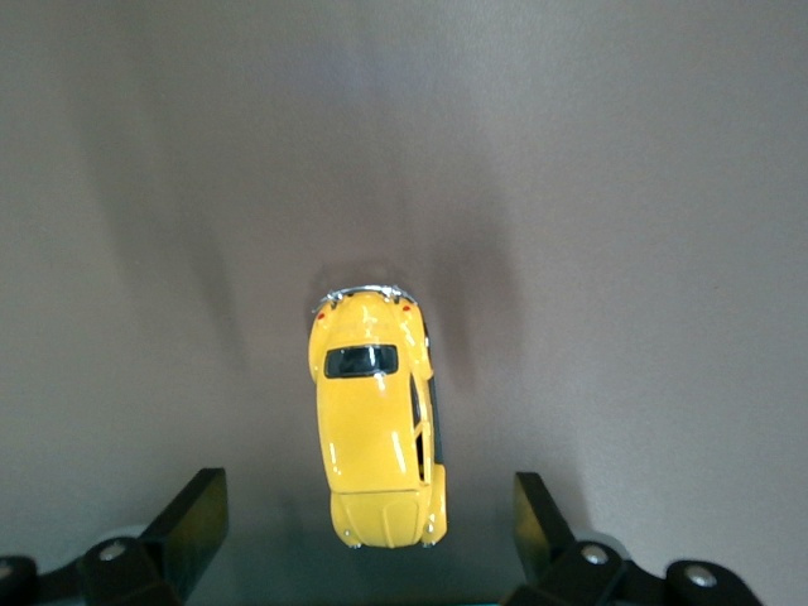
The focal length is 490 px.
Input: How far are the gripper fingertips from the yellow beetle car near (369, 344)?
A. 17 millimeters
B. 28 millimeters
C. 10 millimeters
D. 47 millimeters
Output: D. 47 millimeters
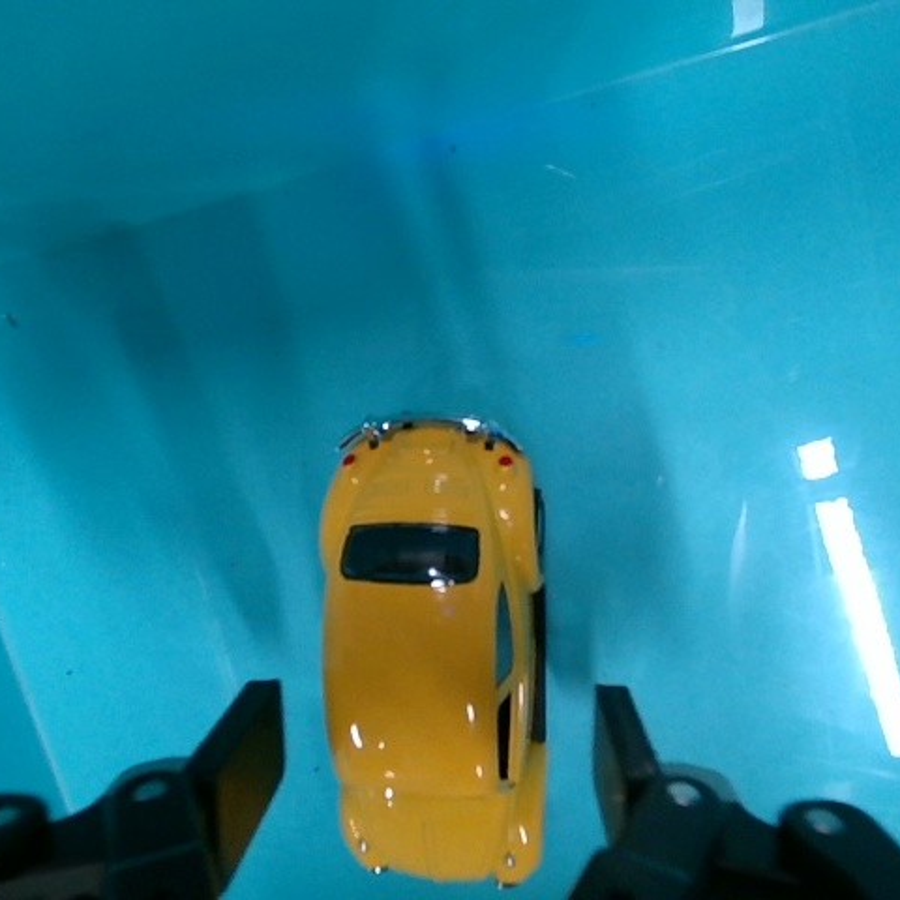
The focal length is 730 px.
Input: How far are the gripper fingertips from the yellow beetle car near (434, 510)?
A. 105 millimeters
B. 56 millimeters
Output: B. 56 millimeters
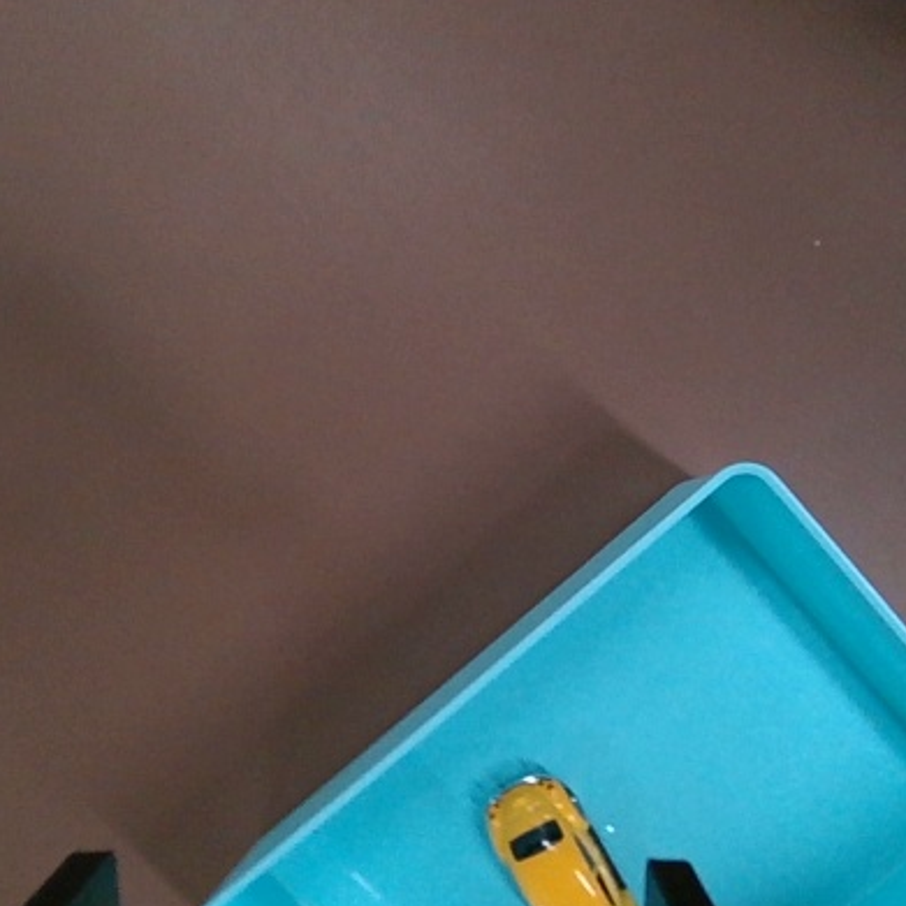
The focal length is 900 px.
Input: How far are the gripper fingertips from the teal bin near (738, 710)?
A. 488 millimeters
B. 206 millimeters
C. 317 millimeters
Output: C. 317 millimeters
